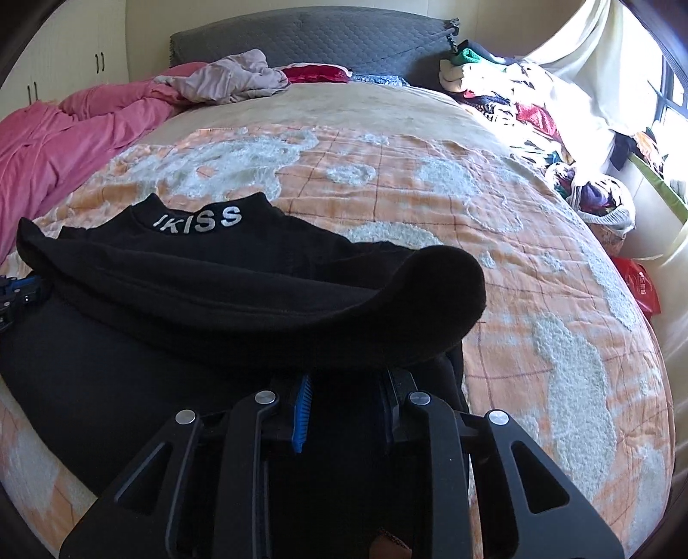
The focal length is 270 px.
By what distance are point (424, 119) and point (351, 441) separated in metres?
0.739

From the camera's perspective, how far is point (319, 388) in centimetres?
11.0

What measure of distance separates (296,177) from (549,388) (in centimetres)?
32.4

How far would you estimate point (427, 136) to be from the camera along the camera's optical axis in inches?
18.52

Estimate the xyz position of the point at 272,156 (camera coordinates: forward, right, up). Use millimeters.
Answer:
(341, -100, 181)

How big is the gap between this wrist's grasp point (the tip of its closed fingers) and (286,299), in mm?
44

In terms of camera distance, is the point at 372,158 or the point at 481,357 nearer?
the point at 481,357

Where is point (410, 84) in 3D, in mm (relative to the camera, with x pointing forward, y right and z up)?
(1381, 462, 1347)

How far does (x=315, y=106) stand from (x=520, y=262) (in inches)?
27.30

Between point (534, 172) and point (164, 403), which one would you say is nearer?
point (164, 403)

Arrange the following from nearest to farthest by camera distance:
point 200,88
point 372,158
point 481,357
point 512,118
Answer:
point 481,357, point 372,158, point 200,88, point 512,118

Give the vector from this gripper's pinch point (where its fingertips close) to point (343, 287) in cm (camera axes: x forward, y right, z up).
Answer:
(2.1, 0.0, 3.4)

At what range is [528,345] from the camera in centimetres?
15.2

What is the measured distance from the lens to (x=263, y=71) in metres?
0.794

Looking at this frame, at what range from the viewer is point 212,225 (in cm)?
20.4

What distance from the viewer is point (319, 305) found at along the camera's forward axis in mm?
142

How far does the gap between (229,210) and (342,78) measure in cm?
141.7

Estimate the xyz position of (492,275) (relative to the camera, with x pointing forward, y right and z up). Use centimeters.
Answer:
(19.5, 12.6, 0.5)

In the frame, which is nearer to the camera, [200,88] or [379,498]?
[379,498]

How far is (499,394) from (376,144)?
0.404 meters

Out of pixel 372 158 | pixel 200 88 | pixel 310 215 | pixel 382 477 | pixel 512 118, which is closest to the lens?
pixel 382 477

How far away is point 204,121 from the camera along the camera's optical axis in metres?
0.586

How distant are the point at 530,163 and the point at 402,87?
115.1 cm

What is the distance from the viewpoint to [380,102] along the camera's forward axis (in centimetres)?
73.9

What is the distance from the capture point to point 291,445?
0.060 meters

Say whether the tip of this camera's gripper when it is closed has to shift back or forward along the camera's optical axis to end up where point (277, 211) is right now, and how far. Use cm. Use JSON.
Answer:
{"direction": "forward", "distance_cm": 8.8}

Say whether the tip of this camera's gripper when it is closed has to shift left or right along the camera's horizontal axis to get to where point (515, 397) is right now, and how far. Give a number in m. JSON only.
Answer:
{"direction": "right", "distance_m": 0.105}
